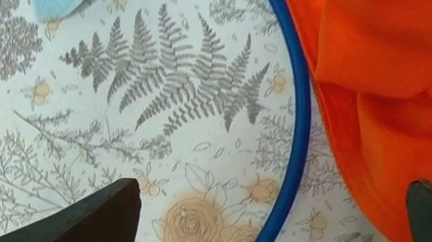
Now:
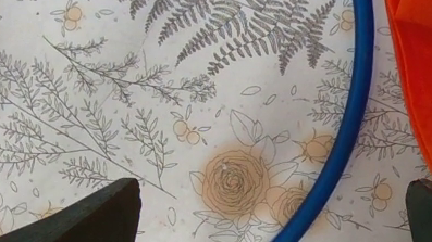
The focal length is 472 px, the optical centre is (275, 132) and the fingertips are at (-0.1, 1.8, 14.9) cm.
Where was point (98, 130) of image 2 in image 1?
[67, 190]
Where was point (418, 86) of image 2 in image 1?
[339, 132]
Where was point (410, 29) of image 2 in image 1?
[329, 88]
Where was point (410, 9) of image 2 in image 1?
[325, 72]
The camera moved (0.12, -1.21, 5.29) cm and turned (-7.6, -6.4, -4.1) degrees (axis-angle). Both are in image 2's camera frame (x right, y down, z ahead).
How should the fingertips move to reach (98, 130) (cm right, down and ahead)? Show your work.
Match in image 1: (67, 190)
Lens distortion: small
Without the rotation = (67, 190) rotated by (7.6, 6.4, 4.1) degrees = (127, 114)
Shift in x = 127 - 98 = 29 px
Pixels from centre = 127 - 275 = -148 px
Depth = (focal length * move right - pixels from centre * move ahead) / shift = (472 * 0.12 - (-148) * 5.29) / 29 = (56.64 - (-782.92)) / 29 = 839.56 / 29 = 29.0 cm
Right of the camera = (x - centre x) * depth / focal length = (98 - 275) * 29.0 / 472 = -10.9 cm
Down from the camera = (y - centre y) * depth / focal length = (130 - 132) * 29.0 / 472 = -0.1 cm
Offset = (right, down, depth) - fingertips = (-10.9, -0.1, 29.0) - (-0.1, 1.8, 14.9) = (-10.8, -1.9, 14.1) cm
Would closing now pinch that exact spot? no
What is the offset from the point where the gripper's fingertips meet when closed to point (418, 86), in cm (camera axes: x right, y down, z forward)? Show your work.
Match in image 1: (339, 132)
Lens distortion: small
Without the rotation = (339, 132) rotated by (7.6, 6.4, 4.1) degrees = (397, 75)
Shift in x = 397 - 418 = -21 px
Pixels from centre = 397 - 275 = 122 px
Depth = (focal length * move right - pixels from centre * move ahead) / shift = (472 * 0.12 - 122 * 5.29) / (-21) = (56.64 - 645.38) / (-21) = -588.74 / (-21) = 28.0 cm
Right of the camera = (x - centre x) * depth / focal length = (418 - 275) * 28.0 / 472 = 8.5 cm
Down from the camera = (y - centre y) * depth / focal length = (86 - 132) * 28.0 / 472 = -2.7 cm
Offset = (right, down, depth) - fingertips = (8.5, -2.7, 28.0) - (-0.1, 1.8, 14.9) = (8.6, -4.5, 13.1) cm
Would closing now pinch that exact spot? no
